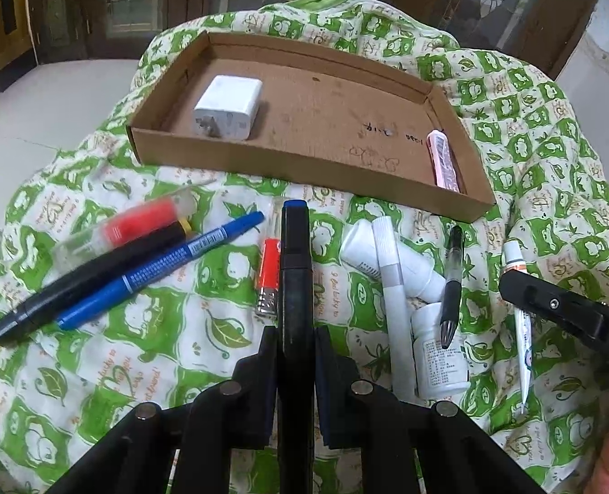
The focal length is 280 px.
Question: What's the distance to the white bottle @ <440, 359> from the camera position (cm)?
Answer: That's 13.9 cm.

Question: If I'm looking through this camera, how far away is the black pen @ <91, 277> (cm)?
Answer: Maybe 11.4 cm.

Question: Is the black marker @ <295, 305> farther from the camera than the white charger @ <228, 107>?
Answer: nope

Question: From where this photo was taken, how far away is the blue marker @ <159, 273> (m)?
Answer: Depth: 0.136 m.

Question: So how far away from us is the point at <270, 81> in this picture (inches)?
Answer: 10.3 in from the camera.

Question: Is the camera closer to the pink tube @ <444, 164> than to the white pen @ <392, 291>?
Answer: nope

